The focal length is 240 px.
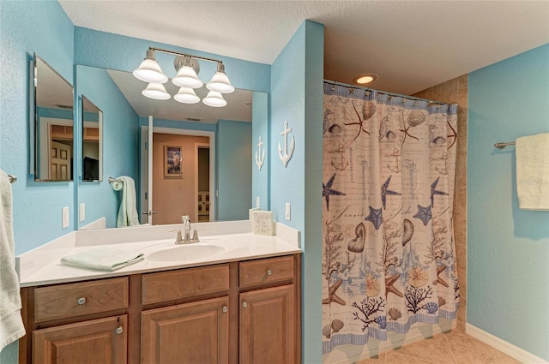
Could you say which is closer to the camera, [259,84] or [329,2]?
[329,2]

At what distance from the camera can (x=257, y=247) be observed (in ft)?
4.88

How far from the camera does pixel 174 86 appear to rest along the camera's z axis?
1741 millimetres

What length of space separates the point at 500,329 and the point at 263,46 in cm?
288

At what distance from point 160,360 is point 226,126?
61.6 inches

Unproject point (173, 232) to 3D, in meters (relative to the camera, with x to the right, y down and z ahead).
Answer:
(-0.74, 0.37, 1.74)

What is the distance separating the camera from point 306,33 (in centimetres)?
143

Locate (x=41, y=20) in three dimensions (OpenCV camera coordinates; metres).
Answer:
(-1.14, -0.79, 1.15)

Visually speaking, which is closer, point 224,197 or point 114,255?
point 114,255

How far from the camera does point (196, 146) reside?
185cm

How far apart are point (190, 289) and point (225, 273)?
0.61ft

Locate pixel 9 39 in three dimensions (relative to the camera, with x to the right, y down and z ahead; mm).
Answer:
(-1069, -575, 952)

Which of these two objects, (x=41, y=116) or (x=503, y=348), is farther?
(x=503, y=348)

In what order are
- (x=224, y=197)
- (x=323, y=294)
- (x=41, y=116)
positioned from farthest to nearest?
(x=224, y=197) > (x=323, y=294) > (x=41, y=116)

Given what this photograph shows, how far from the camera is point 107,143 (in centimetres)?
160

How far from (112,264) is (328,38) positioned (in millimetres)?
1864

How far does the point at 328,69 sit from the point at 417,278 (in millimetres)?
1945

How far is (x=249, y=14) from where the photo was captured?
1.39m

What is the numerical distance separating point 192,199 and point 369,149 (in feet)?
4.59

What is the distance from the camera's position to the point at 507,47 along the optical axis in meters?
1.71

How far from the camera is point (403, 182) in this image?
6.41ft

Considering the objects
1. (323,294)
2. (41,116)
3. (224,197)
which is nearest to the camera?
(41,116)

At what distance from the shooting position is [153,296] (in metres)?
1.15
